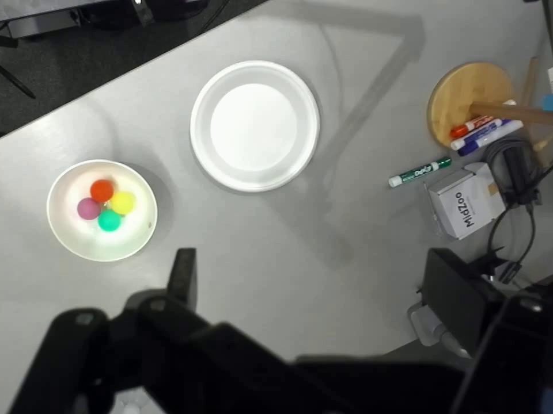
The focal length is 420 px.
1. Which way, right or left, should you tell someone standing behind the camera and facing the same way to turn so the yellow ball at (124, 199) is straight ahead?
Left
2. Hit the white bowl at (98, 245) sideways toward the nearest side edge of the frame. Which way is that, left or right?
Left
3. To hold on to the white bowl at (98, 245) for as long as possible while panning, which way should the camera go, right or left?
Left
